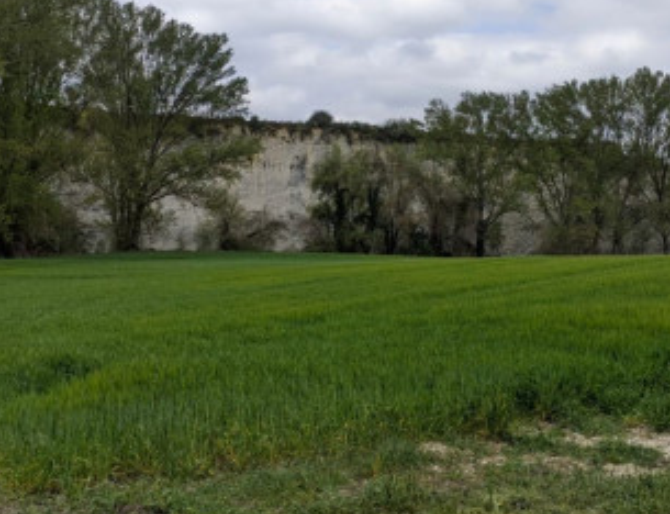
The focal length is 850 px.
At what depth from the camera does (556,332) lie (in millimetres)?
11713

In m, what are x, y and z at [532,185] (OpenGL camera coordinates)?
(15.99, 5.76, -67.15)

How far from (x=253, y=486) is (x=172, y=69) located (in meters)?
52.1

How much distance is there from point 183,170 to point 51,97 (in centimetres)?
889

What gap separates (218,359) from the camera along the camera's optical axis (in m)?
10.9

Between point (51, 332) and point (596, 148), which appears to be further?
point (596, 148)

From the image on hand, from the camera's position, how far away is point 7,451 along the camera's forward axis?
747cm

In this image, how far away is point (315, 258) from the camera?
167 ft

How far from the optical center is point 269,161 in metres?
69.1

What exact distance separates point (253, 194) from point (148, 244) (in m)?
9.71

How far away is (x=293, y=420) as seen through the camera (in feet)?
25.5

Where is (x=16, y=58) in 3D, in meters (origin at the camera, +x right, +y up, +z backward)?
(-17.39, 10.96, -46.94)

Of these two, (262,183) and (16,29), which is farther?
(262,183)

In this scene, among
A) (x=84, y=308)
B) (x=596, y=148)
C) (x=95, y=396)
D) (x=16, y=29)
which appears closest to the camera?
(x=95, y=396)

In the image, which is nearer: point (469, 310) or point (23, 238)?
point (469, 310)

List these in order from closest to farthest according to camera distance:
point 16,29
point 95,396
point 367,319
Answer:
point 95,396, point 367,319, point 16,29

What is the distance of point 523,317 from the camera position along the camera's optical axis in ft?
43.8

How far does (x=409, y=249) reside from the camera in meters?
67.6

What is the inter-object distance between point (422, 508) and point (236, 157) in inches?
1990

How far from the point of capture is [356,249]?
6594 centimetres

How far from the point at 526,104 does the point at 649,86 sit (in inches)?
399

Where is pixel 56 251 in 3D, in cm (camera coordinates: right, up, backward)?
(-1823, 51, -5750)

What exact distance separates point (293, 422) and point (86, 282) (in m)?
23.8
